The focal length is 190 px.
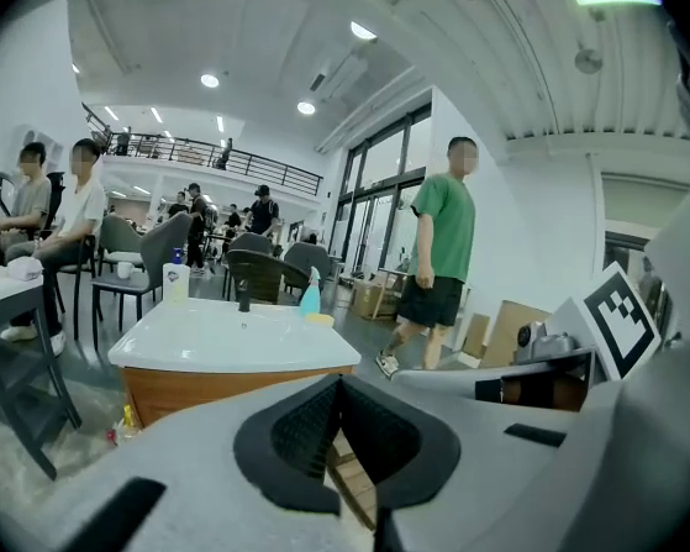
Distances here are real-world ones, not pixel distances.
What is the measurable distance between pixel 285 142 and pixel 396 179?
4.43 meters

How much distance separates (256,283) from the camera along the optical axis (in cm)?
92.7

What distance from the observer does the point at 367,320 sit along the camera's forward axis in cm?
252.5

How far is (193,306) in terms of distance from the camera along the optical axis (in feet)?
1.75

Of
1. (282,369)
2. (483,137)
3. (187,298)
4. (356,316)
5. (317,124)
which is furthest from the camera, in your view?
(317,124)

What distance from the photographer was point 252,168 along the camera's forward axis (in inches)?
206.19

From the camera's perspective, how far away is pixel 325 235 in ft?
19.11

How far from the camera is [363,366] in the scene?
1.31 metres

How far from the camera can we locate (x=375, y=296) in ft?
8.41

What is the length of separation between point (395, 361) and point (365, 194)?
430.5cm

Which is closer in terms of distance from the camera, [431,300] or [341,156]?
[431,300]

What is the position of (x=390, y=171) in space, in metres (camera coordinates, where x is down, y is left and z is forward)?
(-2.483, -1.090, 4.024)

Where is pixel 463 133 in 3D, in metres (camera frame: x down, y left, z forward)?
(-2.194, -1.841, 2.199)

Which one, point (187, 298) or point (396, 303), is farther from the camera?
point (396, 303)

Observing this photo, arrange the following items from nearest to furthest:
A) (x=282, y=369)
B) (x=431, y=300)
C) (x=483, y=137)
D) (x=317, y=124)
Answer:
1. (x=282, y=369)
2. (x=431, y=300)
3. (x=483, y=137)
4. (x=317, y=124)

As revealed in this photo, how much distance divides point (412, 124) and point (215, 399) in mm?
5409

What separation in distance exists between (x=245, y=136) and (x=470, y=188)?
6.61 m

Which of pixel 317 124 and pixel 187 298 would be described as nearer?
pixel 187 298

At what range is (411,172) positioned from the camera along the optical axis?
11.059 ft

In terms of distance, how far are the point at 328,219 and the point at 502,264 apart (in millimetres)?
4932

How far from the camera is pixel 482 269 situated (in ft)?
6.49

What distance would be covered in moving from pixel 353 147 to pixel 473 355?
21.024 ft

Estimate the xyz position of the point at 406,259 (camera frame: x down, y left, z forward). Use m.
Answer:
(-0.194, -0.739, 2.171)
